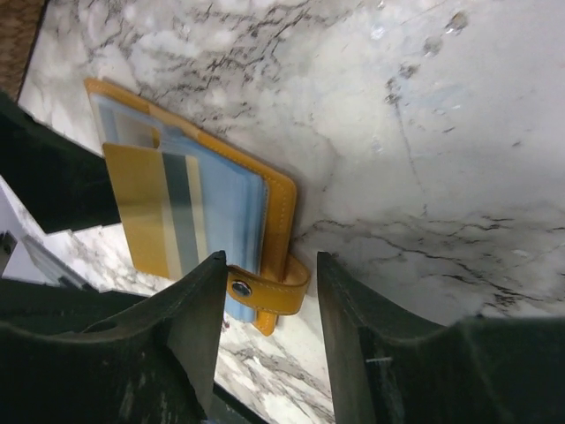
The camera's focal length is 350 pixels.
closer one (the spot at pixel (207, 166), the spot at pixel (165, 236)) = the spot at pixel (207, 166)
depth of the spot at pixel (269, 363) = 22.7 centimetres
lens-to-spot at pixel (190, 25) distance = 14.3 centimetres
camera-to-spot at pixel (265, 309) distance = 15.3 centimetres
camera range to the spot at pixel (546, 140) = 8.3 centimetres
